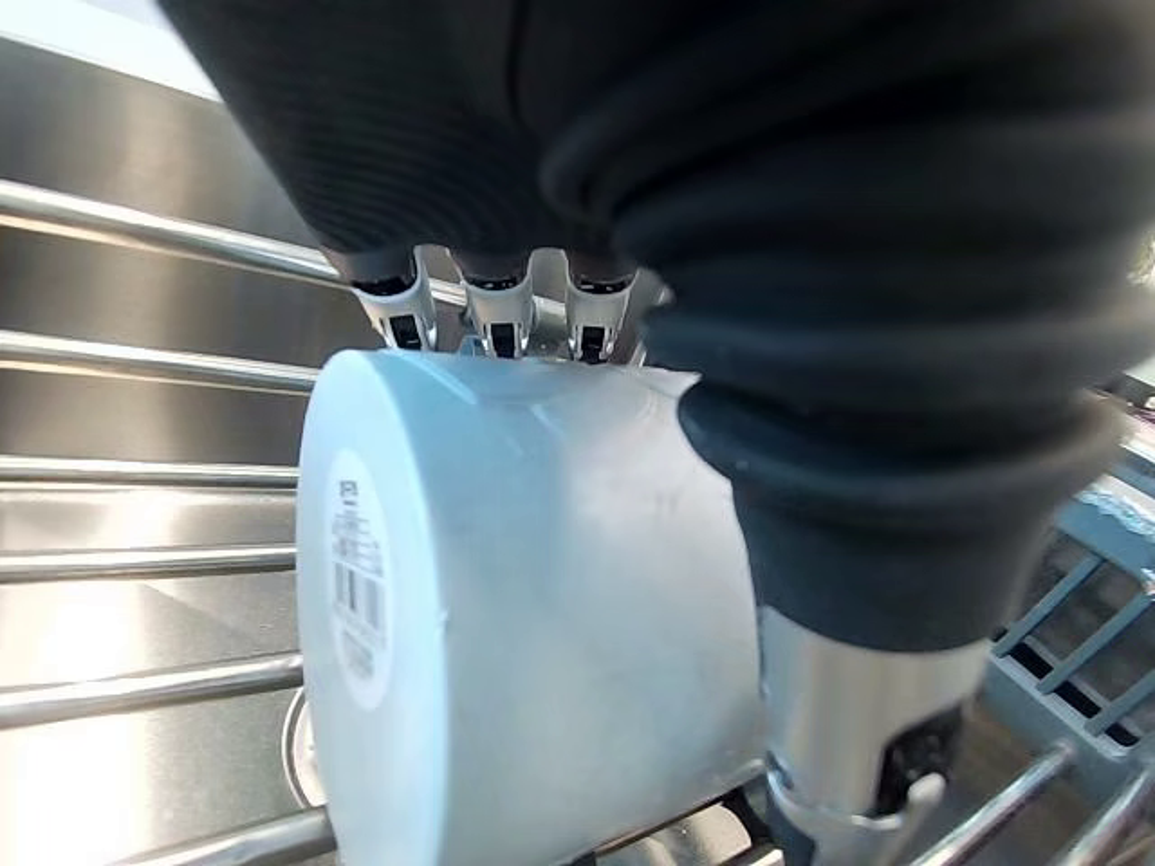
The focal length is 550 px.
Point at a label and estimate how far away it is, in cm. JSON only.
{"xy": [358, 599], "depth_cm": 9.5}
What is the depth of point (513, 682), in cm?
7.1
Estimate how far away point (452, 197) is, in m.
0.08
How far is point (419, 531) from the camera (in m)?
0.07
